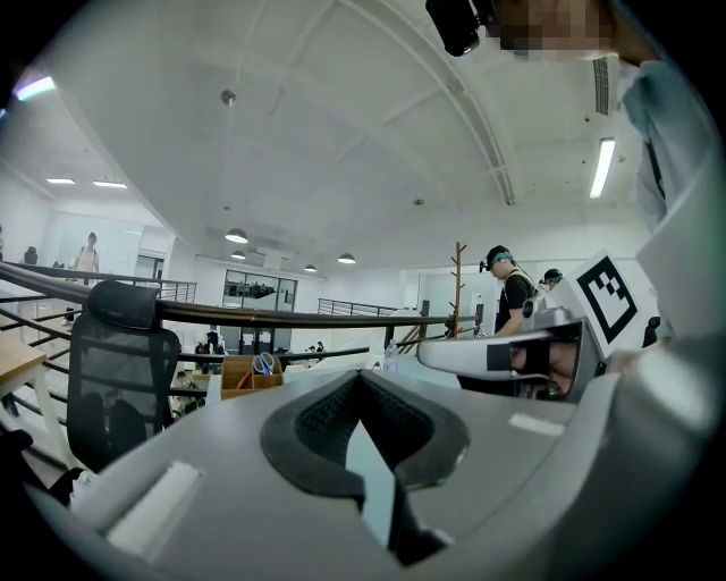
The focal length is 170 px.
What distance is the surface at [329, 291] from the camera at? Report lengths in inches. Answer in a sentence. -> From the viewpoint of this photo, the surface at [329, 291] is 248.6 inches away.
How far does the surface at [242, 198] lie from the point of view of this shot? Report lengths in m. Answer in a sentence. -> From the lens, the surface at [242, 198] is about 3.184 meters away.
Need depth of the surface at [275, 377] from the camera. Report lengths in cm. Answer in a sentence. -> The surface at [275, 377] has a depth from the camera of 49.1 centimeters.
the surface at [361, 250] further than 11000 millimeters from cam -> no
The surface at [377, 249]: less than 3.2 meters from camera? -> no
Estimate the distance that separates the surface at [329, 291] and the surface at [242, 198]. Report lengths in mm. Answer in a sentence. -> The actual distance between the surface at [329, 291] and the surface at [242, 198] is close to 4108 millimeters.
